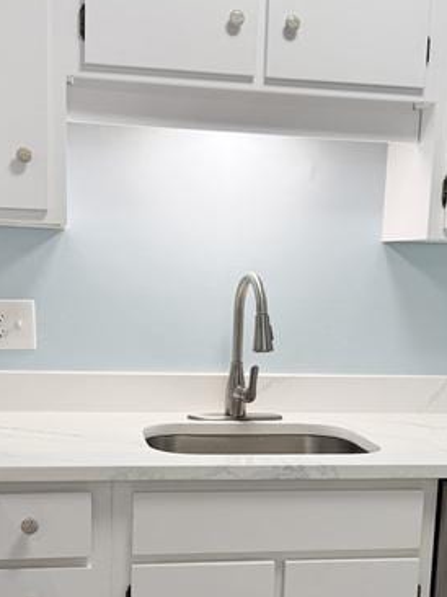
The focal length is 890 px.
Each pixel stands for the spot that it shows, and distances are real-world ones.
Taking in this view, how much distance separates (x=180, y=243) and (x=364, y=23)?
650 millimetres

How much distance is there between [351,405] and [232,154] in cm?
70

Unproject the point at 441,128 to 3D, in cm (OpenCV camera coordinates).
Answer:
(48, -37, 203)

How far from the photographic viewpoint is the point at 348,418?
2229 millimetres

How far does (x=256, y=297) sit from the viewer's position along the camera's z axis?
2.06 m

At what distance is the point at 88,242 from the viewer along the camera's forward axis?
2.19 meters

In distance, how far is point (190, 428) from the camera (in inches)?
82.7

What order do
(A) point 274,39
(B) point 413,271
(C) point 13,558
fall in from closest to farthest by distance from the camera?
(C) point 13,558
(A) point 274,39
(B) point 413,271

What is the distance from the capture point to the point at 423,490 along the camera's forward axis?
1779mm

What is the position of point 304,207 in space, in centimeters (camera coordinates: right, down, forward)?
(20, -22, 228)

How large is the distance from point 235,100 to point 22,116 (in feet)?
1.52

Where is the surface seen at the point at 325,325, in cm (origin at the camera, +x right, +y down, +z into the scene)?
(26, 7, 230)

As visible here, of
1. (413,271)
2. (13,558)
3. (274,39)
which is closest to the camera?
(13,558)

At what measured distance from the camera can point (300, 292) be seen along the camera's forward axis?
7.51ft

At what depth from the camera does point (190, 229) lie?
87.8 inches

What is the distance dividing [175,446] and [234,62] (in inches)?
34.3

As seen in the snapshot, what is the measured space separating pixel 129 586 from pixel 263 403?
2.29ft

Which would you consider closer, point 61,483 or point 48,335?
point 61,483

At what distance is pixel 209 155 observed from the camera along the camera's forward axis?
2232mm

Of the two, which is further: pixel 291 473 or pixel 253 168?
pixel 253 168

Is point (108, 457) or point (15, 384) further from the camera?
point (15, 384)

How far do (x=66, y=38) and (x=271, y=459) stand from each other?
0.94 m

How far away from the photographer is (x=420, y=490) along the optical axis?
1775 mm
